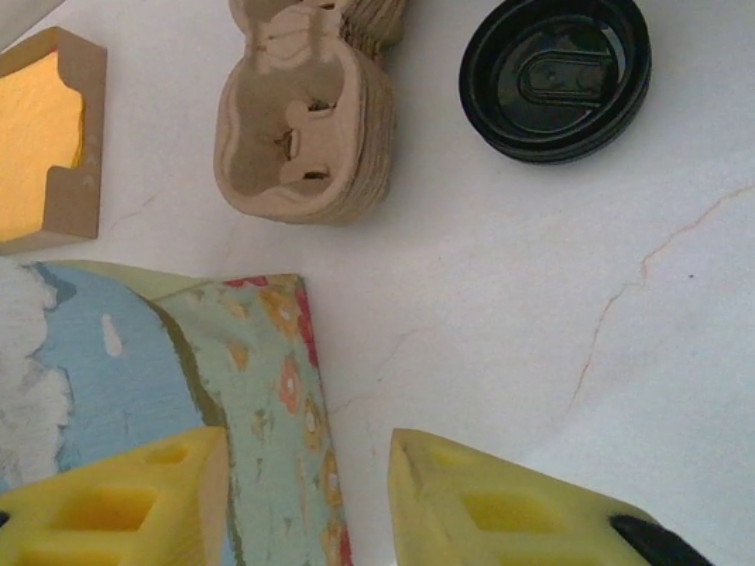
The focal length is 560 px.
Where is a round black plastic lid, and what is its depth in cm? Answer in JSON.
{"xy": [555, 69], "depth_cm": 29.2}
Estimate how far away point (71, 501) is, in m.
0.068
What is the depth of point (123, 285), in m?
0.286
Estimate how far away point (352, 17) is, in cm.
31.2
